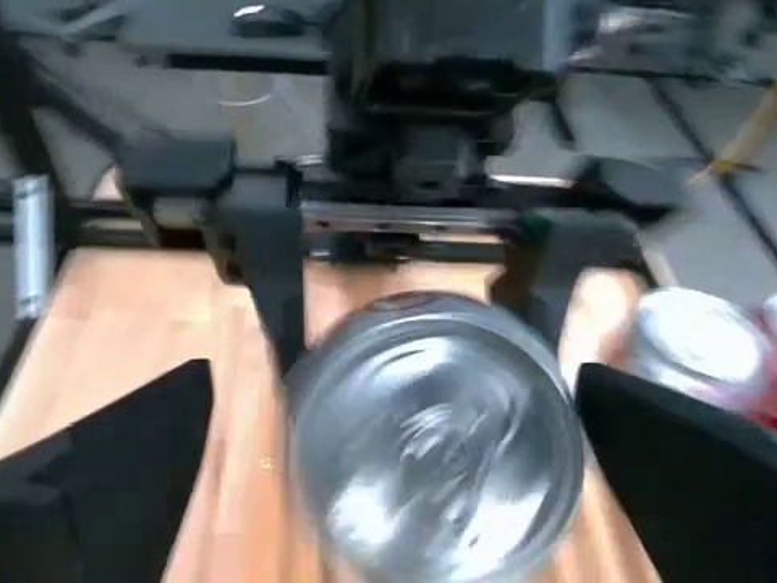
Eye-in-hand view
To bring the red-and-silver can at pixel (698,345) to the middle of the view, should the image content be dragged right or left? left
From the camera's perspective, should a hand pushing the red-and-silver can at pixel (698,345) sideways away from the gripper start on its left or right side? left
